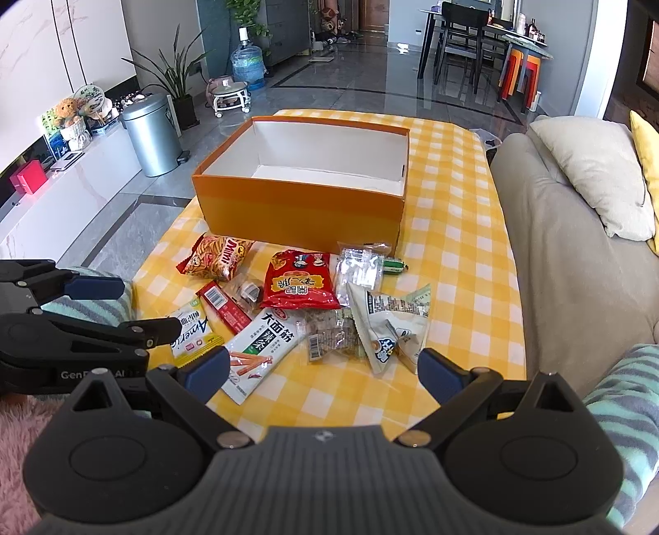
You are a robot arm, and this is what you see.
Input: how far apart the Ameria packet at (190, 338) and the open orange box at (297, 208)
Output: 210 mm
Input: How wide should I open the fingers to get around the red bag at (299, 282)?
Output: 81 mm
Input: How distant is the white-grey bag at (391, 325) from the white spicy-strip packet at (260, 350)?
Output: 146 mm
